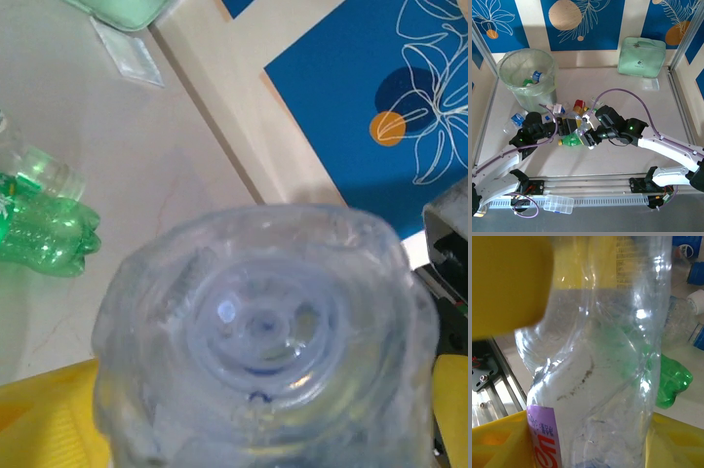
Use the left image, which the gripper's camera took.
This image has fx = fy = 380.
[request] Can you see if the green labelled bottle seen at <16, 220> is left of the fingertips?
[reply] Yes
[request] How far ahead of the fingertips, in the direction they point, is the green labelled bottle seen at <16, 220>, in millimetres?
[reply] 166 millimetres
